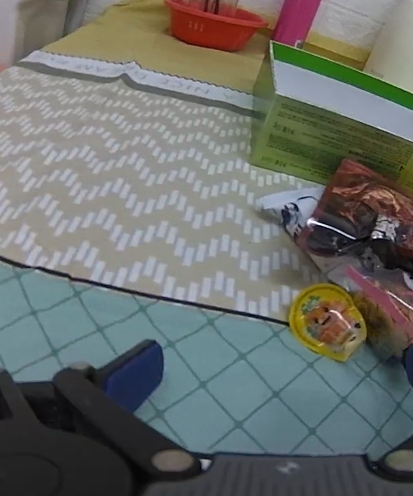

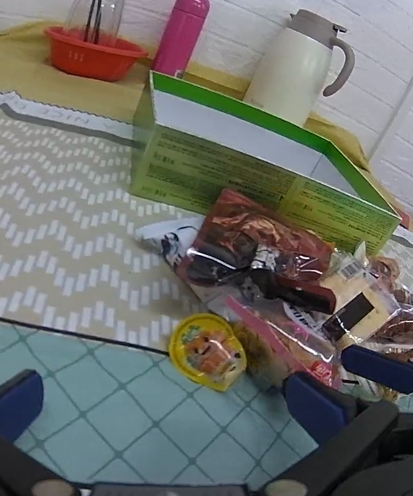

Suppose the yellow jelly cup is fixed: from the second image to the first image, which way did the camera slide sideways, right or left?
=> left
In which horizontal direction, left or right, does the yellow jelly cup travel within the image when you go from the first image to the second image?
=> left
